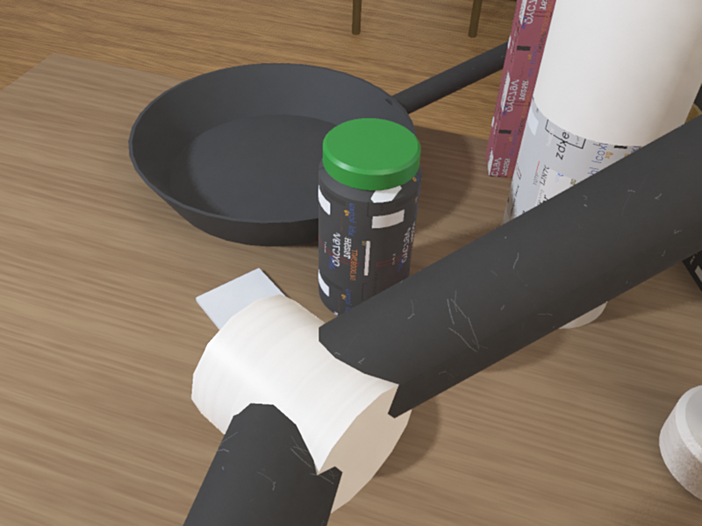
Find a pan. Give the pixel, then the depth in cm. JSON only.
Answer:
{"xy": [267, 141], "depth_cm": 63.6}

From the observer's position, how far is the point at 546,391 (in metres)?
0.45

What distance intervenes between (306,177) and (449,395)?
24.8cm

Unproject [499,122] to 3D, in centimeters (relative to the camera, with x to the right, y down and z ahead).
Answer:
(12.7, -12.0, 57.9)

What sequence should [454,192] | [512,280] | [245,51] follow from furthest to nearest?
[245,51]
[454,192]
[512,280]

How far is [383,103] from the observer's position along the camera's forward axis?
0.63 metres

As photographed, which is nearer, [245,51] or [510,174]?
[510,174]

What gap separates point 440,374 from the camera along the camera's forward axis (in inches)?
8.65

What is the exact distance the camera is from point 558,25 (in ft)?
1.21

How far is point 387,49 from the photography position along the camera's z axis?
2.13m

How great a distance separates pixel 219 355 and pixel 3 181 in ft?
1.49

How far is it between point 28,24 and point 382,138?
2.17 m

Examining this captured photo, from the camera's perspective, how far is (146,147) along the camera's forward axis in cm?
57.5

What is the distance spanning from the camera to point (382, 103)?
2.059 feet

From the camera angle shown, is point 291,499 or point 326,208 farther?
point 326,208

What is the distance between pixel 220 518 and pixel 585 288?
5.12 inches

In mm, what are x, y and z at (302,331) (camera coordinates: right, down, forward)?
(-16, 23, 227)

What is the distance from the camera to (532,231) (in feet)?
0.72
